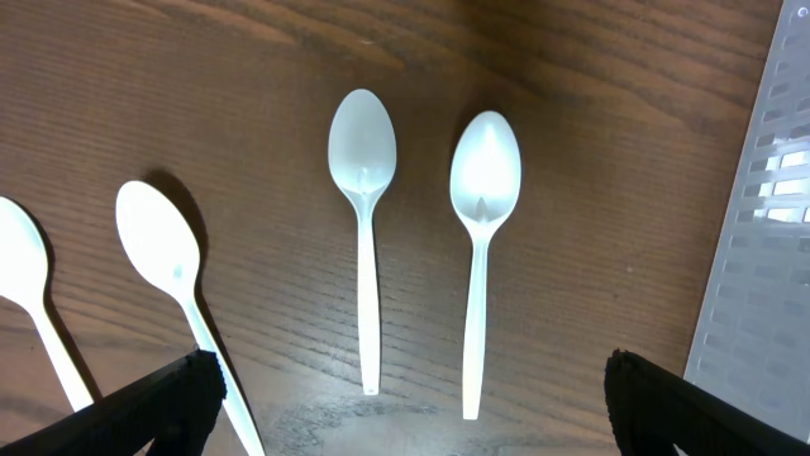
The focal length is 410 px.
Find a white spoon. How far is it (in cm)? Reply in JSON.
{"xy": [361, 133], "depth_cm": 22.3}
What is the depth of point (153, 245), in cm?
22.3
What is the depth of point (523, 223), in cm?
23.1
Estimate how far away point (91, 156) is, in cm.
23.1
